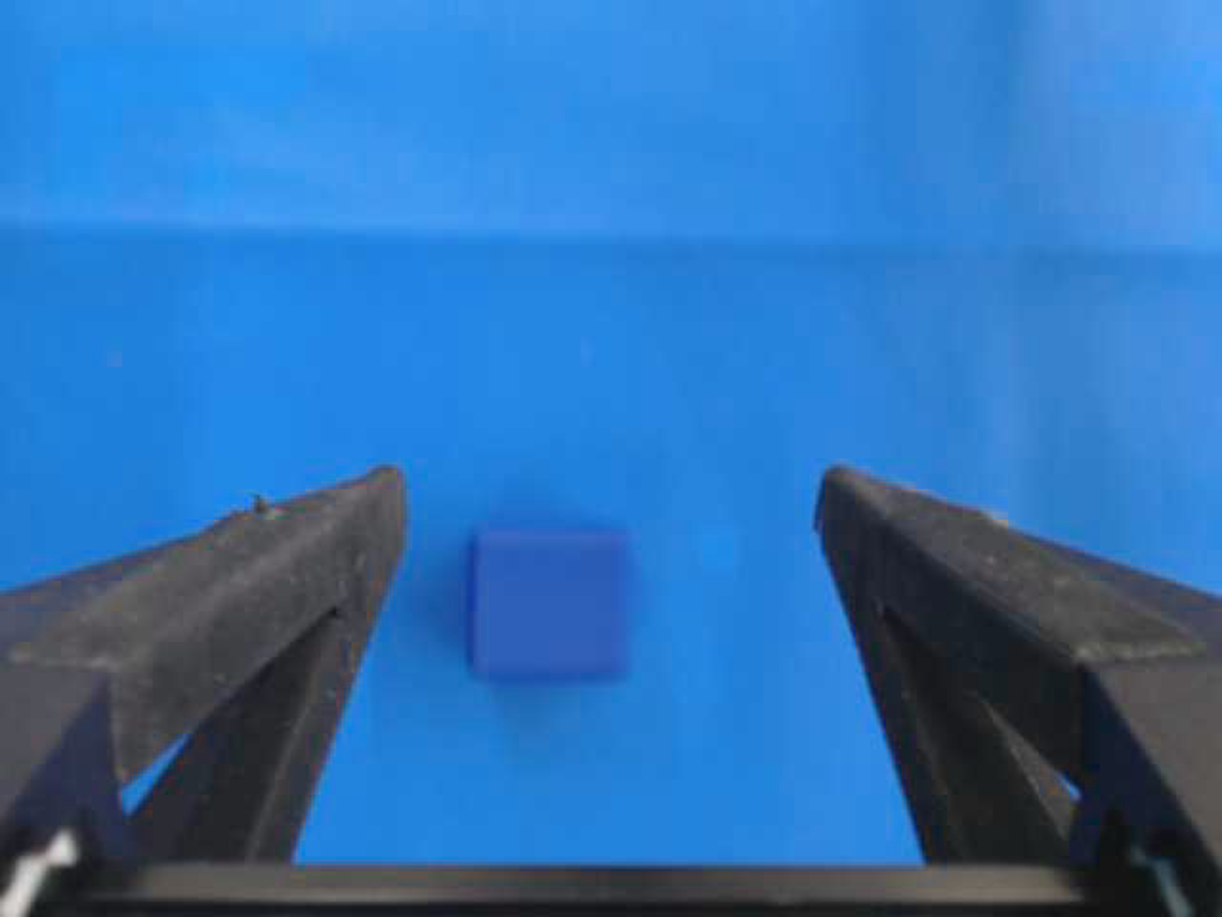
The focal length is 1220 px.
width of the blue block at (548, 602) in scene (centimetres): 4
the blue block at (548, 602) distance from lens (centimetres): 29
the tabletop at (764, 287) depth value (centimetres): 34
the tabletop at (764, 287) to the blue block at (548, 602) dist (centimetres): 11
